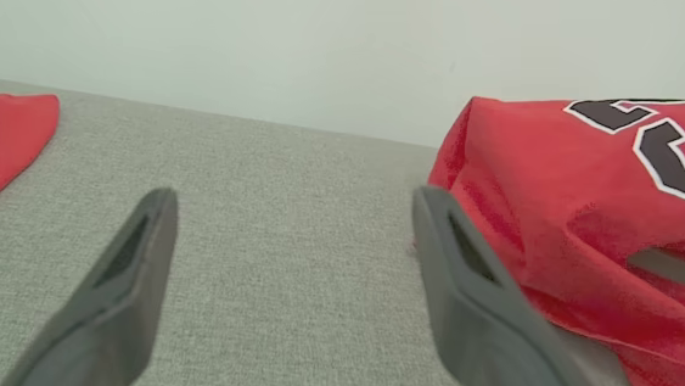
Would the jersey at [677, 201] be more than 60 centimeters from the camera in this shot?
Nope.
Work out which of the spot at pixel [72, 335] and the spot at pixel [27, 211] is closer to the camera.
The spot at pixel [72, 335].
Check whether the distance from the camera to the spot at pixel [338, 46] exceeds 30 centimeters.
Yep.
